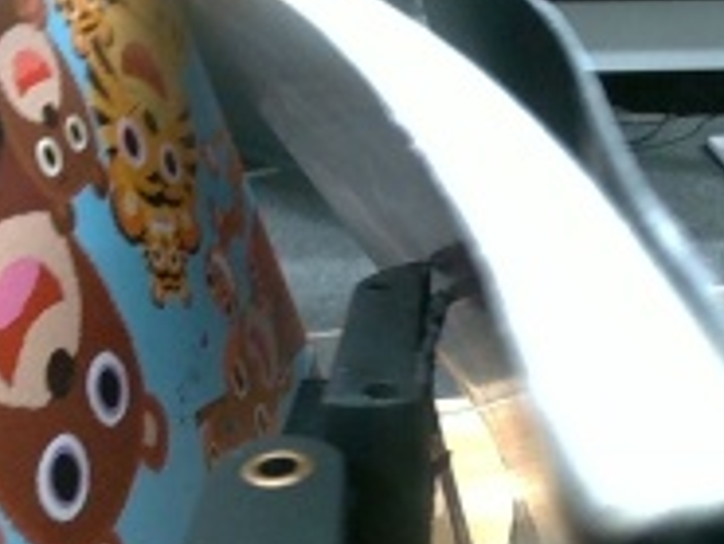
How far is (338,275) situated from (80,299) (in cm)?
147.9

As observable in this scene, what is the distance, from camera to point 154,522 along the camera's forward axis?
0.461 ft

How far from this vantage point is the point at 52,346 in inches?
4.80

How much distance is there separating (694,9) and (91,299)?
1832 mm

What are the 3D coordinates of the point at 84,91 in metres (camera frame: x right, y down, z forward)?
(-0.044, -0.029, 0.142)

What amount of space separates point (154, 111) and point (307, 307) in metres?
1.367

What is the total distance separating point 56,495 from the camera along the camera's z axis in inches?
4.59

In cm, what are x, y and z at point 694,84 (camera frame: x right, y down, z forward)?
(82.9, -46.7, 205.2)

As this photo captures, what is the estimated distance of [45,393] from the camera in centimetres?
11.8

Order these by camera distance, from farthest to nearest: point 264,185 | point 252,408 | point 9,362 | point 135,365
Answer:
point 264,185
point 252,408
point 135,365
point 9,362

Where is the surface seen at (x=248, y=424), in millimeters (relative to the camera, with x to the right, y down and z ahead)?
(-24, 33, 187)

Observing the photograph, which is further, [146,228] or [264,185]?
[264,185]

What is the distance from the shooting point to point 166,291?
0.159m

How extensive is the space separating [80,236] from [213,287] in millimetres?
50

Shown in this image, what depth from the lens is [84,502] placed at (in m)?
0.122

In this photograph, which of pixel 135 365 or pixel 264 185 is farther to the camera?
pixel 264 185

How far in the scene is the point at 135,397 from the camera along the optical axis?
14.2 centimetres

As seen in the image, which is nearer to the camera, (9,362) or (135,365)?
(9,362)

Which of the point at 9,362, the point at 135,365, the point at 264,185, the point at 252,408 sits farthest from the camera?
the point at 264,185

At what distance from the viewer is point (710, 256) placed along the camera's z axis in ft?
5.260

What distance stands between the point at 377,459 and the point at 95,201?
8.0cm

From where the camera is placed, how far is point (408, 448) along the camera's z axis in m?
0.079

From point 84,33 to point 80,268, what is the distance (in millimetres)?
42
